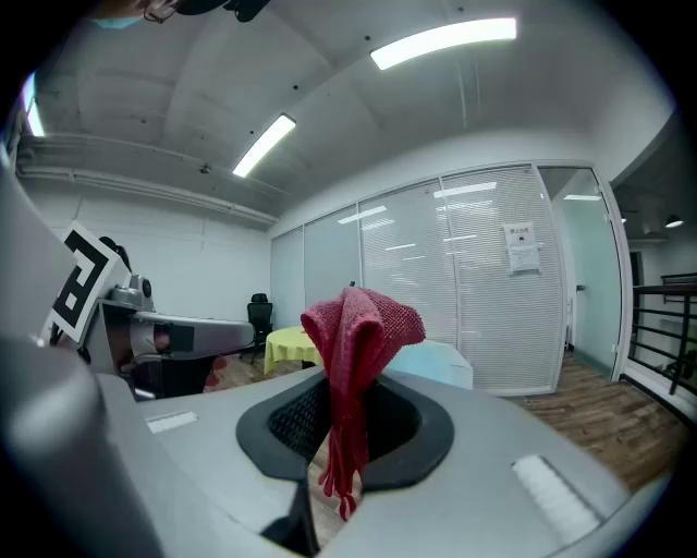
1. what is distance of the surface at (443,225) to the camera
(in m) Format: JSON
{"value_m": 1.649}
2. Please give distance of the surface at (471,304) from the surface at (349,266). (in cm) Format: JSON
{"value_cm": 158.8}
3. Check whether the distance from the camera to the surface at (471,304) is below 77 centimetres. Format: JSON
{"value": false}
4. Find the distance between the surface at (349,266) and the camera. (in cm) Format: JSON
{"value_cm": 231.9}
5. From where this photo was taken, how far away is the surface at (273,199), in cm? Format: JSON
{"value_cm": 357.1}
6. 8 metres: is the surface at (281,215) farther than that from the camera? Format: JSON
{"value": false}
